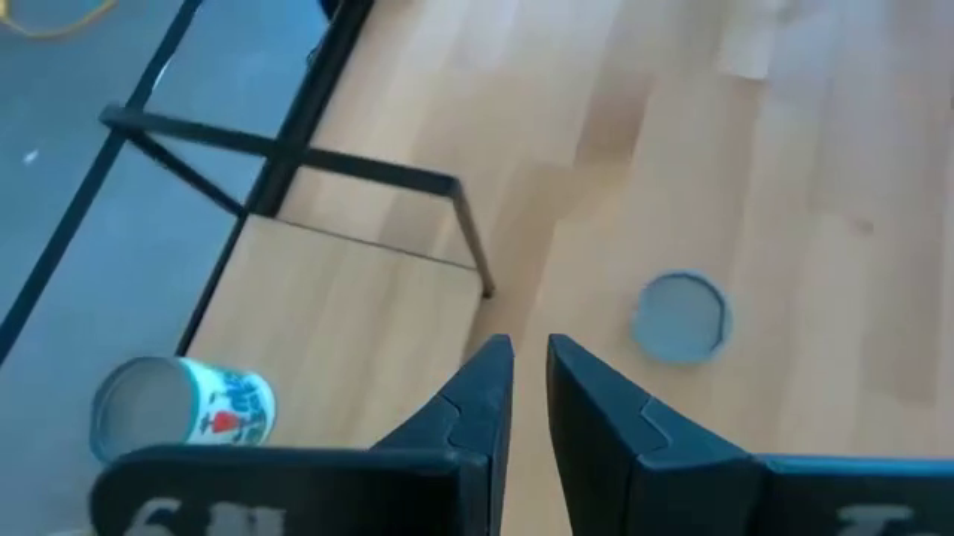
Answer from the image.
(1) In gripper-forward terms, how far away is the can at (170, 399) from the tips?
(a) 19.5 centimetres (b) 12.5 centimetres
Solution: b
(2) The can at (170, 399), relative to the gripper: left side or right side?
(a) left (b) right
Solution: a
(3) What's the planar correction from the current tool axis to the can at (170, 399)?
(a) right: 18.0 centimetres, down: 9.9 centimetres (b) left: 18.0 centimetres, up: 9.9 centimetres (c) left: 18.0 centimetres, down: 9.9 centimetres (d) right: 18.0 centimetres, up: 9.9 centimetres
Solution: c
